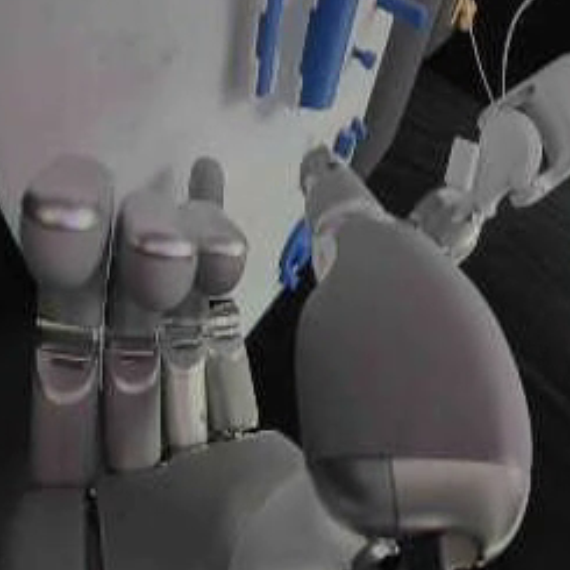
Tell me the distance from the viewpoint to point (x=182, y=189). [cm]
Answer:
14.5
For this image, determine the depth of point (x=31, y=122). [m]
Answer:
0.065
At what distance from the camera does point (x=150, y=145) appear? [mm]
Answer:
112
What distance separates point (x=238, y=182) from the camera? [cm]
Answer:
18.7
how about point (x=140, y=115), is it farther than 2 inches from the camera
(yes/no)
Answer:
yes
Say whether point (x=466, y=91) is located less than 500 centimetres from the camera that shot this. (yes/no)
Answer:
yes
